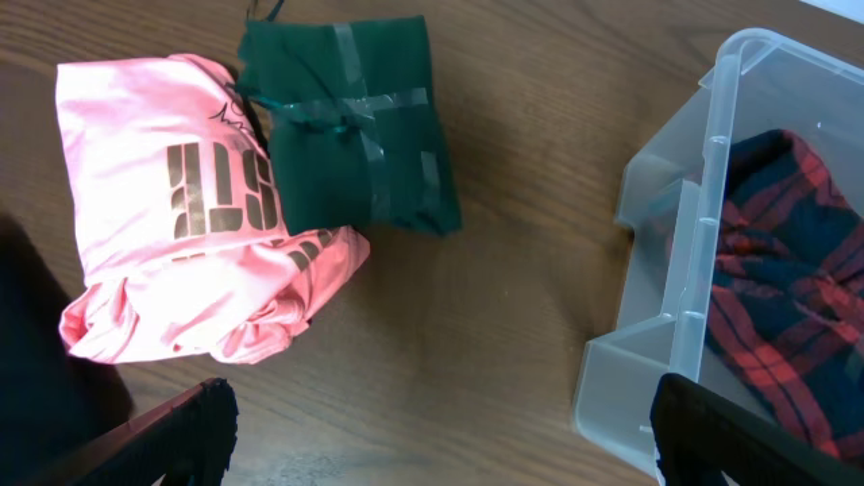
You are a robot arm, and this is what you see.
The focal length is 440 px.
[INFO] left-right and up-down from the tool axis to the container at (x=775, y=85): 22.0 cm to the right / 4.1 cm up.
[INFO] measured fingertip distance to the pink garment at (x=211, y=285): 21.6 cm.
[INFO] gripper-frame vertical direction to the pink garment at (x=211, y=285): Down.
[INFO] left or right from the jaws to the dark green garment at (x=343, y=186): Left.
